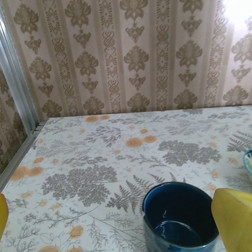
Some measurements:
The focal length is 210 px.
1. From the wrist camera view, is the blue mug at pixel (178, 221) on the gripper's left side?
no
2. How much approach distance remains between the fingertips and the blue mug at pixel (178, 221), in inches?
around 5.6 inches
